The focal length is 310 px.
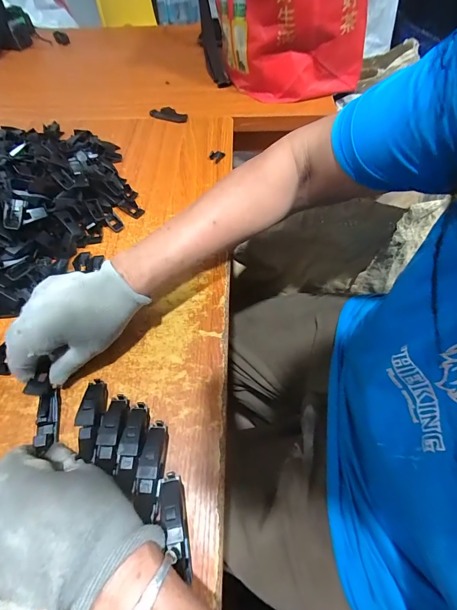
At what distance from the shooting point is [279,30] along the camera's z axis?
0.512 metres

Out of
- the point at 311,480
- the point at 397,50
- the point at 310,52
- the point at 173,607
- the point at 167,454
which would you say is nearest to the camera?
the point at 173,607

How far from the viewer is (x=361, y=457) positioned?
0.341m

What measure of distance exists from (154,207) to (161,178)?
0.250ft

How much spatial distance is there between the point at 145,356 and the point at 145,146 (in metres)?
0.403

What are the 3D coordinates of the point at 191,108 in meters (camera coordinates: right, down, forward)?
(-0.075, -0.397, 0.597)

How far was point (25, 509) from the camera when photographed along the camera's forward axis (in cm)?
20.9

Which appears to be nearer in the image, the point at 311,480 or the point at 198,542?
the point at 198,542

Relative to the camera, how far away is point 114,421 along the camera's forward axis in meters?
0.291

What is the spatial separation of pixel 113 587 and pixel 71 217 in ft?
1.234

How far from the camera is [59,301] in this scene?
0.271m

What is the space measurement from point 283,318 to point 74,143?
44.4 cm

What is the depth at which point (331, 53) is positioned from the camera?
0.549 metres

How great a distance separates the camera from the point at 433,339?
24.6 cm

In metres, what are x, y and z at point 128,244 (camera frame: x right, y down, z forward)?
(-0.138, -0.085, 0.421)

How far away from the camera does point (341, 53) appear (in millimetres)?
555

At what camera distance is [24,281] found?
1.189 ft

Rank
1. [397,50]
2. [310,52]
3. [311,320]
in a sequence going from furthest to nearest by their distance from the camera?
1. [397,50]
2. [310,52]
3. [311,320]

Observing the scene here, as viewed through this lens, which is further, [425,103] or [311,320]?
[311,320]

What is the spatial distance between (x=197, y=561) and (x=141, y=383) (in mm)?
152

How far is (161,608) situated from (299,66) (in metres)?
0.751

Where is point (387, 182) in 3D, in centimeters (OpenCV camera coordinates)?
(13.8, -10.8, 27.1)

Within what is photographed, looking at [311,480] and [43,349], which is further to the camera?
[311,480]
